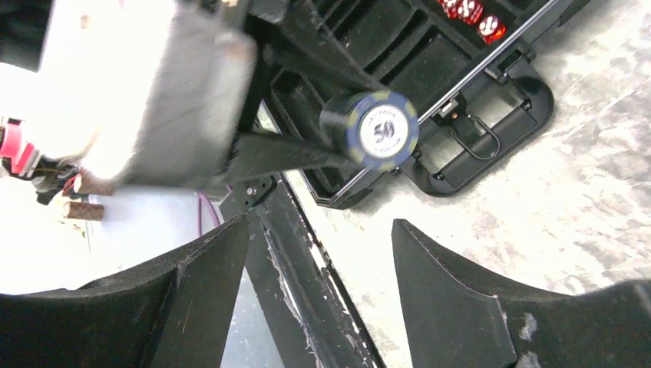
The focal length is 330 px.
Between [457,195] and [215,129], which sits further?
[457,195]

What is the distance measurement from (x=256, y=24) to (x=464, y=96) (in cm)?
22.7

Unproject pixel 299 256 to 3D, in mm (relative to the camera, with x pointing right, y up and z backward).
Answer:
(-40, -94, -423)

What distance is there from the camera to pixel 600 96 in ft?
0.890

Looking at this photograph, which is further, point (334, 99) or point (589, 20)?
point (589, 20)

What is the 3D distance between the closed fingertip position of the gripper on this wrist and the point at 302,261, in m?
0.284

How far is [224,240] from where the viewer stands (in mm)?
116

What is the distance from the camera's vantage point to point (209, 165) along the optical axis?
0.082 metres

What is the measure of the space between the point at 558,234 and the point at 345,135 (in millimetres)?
219

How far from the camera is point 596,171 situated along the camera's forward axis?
0.265m

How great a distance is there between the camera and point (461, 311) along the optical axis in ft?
0.226

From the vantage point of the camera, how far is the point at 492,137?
29.4cm

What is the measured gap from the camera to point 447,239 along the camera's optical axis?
32.3 centimetres

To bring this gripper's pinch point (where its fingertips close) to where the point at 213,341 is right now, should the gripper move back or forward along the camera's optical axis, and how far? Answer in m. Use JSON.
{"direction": "back", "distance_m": 0.043}

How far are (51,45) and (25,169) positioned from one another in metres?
1.470

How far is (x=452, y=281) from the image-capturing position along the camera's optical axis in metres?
0.077

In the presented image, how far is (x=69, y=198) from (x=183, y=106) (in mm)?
970

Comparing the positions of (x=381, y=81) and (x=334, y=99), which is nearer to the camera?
(x=334, y=99)

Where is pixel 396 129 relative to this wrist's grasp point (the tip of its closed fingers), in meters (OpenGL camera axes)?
(0.039, 0.046, -0.023)

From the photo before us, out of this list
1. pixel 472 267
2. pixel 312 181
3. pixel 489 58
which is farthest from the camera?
pixel 312 181

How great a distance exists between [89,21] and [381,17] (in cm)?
38.8

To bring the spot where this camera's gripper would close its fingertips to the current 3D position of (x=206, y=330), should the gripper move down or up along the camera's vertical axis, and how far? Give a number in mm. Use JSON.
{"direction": "down", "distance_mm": 26}

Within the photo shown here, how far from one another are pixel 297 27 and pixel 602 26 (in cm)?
28.8

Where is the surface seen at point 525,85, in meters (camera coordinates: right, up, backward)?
(0.163, 0.081, -0.277)

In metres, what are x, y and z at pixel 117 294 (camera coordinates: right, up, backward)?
(-0.040, -0.021, -0.061)

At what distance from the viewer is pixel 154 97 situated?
65 mm

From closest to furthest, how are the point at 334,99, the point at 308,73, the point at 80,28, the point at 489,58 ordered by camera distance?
the point at 80,28, the point at 308,73, the point at 334,99, the point at 489,58
